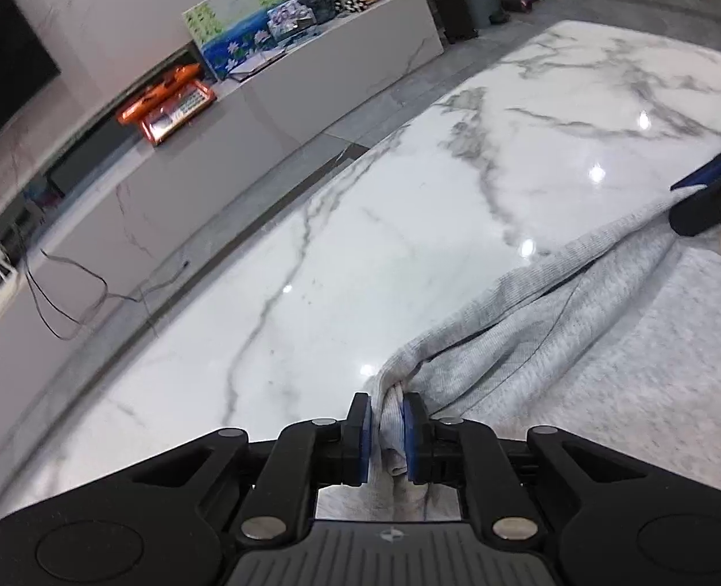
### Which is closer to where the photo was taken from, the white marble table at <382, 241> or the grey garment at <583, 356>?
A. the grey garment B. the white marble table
A. the grey garment

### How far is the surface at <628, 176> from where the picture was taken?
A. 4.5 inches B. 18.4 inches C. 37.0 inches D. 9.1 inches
D. 9.1 inches

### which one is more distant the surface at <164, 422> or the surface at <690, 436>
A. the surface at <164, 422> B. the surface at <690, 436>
A. the surface at <164, 422>

